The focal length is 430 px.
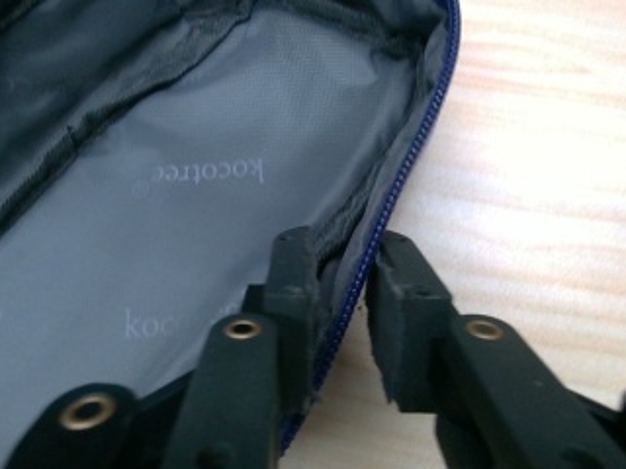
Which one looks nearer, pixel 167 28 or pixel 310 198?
pixel 310 198

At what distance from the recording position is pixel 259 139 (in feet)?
0.473

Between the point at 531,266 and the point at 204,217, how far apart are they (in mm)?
102

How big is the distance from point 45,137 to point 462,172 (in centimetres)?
14.5

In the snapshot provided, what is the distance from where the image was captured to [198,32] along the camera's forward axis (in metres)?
0.162

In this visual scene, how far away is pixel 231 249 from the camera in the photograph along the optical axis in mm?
127

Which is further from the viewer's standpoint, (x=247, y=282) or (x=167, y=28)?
(x=167, y=28)

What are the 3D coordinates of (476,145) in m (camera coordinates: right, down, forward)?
(0.055, -0.030, 0.145)

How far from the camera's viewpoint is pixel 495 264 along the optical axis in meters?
0.131

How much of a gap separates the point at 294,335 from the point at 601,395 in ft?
0.319

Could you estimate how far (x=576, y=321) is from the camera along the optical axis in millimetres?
124

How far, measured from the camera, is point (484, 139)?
0.478 ft

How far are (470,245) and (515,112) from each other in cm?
5.2

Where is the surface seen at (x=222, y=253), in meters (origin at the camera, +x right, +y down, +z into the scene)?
(-0.027, 0.006, 0.127)

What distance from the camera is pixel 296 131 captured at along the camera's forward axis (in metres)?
0.143

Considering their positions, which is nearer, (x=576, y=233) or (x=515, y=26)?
(x=576, y=233)

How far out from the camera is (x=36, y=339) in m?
0.121
